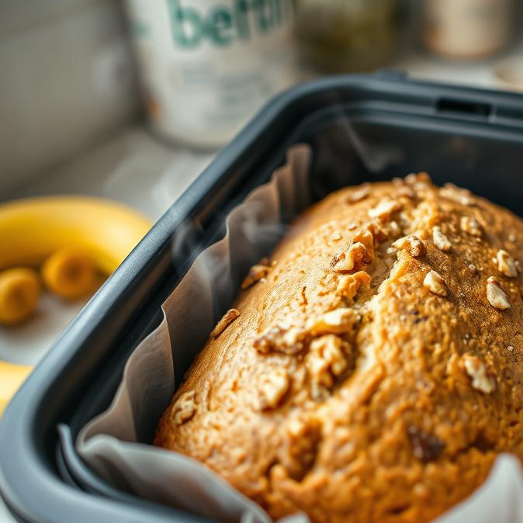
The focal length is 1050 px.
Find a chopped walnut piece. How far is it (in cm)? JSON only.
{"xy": [327, 360], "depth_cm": 32.0}
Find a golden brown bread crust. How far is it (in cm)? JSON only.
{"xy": [385, 362], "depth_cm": 32.1}
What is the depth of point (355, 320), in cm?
33.5
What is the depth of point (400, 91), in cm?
45.1
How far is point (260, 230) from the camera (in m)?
0.416
